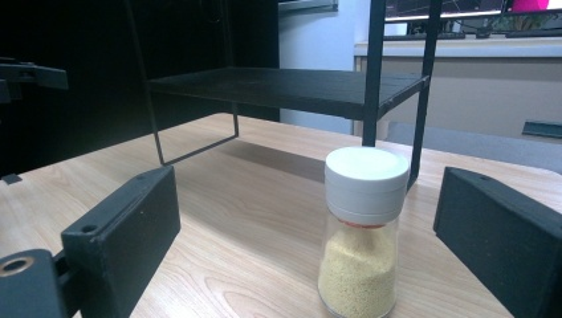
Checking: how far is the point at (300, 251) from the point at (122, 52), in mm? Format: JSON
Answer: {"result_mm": 1354}
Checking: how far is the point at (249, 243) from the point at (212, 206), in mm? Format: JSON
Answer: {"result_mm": 124}
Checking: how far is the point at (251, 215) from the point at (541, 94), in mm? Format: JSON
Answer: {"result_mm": 1589}
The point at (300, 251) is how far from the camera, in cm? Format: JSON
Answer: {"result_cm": 37.2}
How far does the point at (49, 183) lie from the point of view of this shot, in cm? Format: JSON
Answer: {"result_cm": 59.2}
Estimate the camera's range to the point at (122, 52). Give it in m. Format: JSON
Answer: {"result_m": 1.318}
